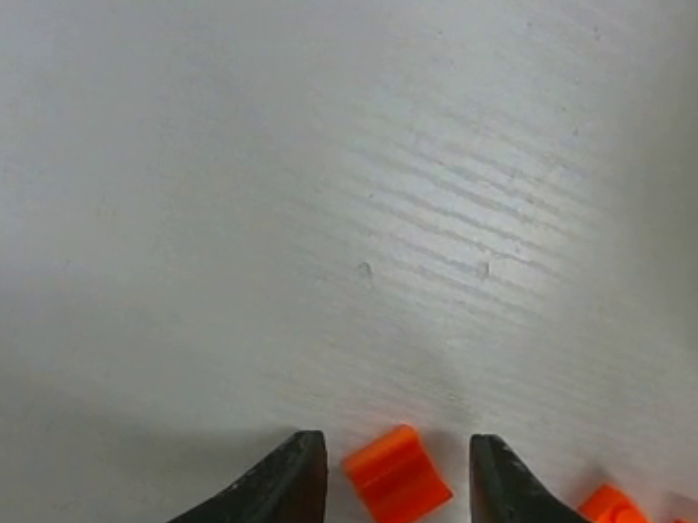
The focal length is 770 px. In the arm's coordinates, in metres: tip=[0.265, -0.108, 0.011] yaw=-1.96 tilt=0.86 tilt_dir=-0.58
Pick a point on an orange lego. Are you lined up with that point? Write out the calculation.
Orange lego: pixel (397, 482)
Spot straight below the gripper: (405, 448)
Error right in the image: about -0.002 m
Error up in the image: about -0.006 m
Image right, in the arm's axes = (cos(yaw), sin(yaw)) = (cos(-1.96), sin(-1.96)) = (-0.379, -0.925)
Image up, in the arm's axes = (-sin(yaw), cos(yaw)) = (0.925, -0.379)
Move = error right * image right + error up * image up = -0.002 * (-0.379, -0.925) + (-0.006) * (0.925, -0.379) = (-0.005, 0.004) m
Goal = tip + move = (0.265, -0.108) + (-0.005, 0.004) = (0.260, -0.104) m
Length of the move = sqrt((-0.005)^2 + 0.004^2) = 0.006 m
Lined up (within 0.02 m)? 0.006 < 0.02, so yes
